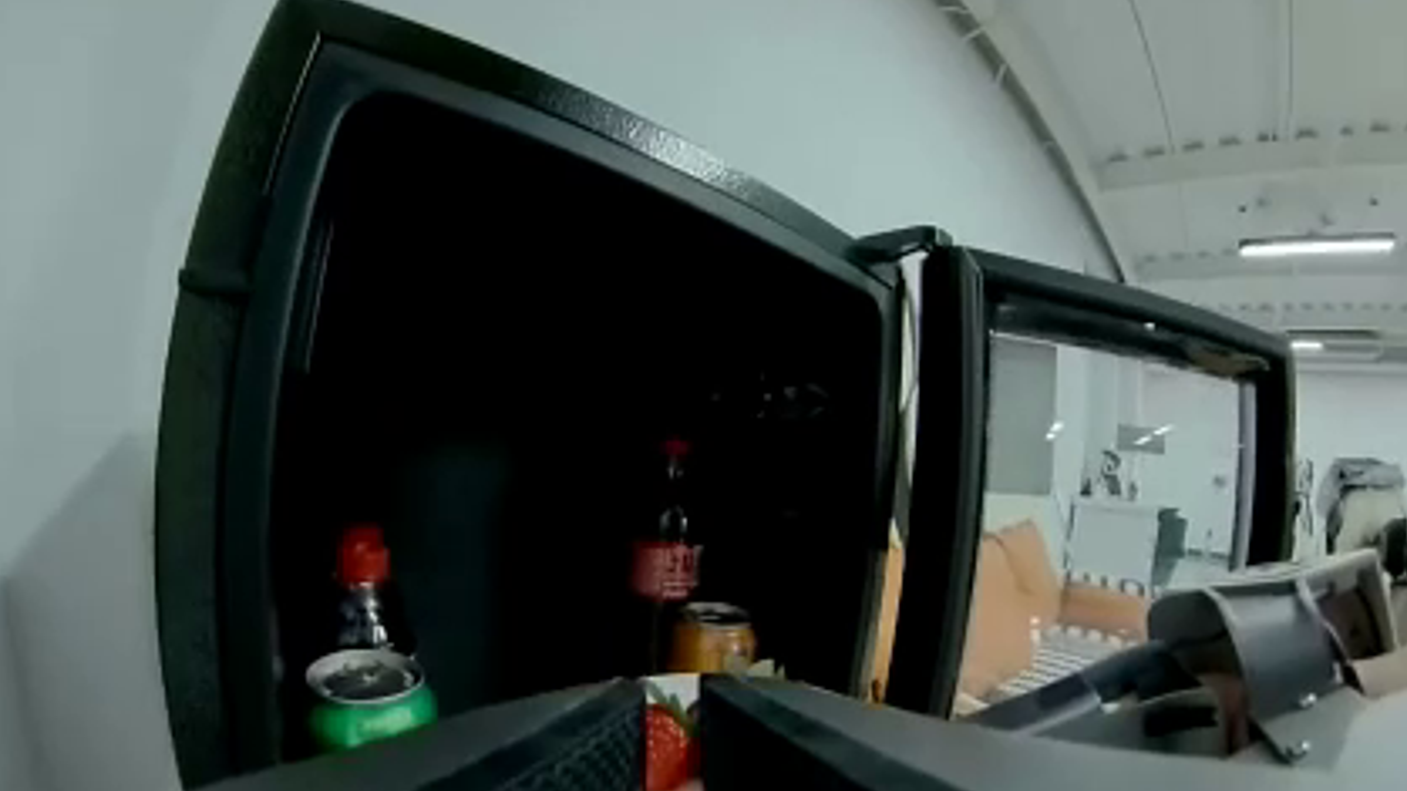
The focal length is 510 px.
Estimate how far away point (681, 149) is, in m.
0.22
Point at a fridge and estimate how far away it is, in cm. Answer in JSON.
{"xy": [934, 422], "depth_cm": 28.9}
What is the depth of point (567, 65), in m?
0.73
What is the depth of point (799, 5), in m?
1.07
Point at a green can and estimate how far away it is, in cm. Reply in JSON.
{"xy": [365, 691], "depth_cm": 18.7}
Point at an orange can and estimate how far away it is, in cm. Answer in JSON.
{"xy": [708, 637], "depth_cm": 32.9}
